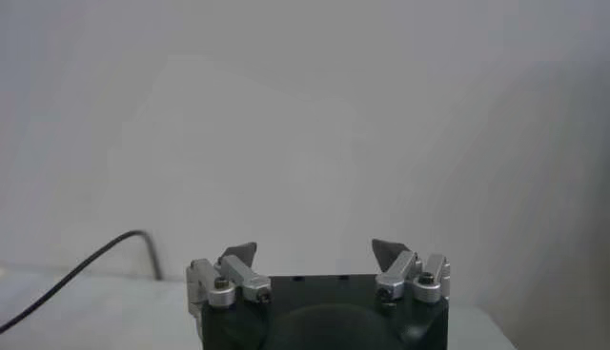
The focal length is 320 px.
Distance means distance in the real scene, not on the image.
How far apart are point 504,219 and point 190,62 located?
0.528 meters

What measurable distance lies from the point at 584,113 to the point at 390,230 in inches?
13.38

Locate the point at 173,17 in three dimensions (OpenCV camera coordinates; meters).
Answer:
(-0.176, -0.216, 0.412)

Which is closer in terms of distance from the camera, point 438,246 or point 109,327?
point 109,327

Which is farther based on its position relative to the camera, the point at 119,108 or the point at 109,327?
the point at 119,108

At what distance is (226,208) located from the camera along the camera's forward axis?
47.3 centimetres

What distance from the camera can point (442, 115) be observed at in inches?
18.01

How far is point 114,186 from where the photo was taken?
46.4 centimetres

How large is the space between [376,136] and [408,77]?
0.093 meters

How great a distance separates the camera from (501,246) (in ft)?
1.656

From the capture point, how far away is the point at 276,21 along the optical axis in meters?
0.416

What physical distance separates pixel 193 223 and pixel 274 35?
0.970 feet

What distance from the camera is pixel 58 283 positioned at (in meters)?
0.424

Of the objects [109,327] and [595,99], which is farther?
[595,99]

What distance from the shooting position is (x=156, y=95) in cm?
43.6

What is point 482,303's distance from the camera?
0.520 meters

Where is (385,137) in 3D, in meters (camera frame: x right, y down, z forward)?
(0.115, -0.063, 0.460)

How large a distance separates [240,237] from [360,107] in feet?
0.867

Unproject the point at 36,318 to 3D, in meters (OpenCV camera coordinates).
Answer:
(-0.342, 0.174, 0.393)

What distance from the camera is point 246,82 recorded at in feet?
1.421

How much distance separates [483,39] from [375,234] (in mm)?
319
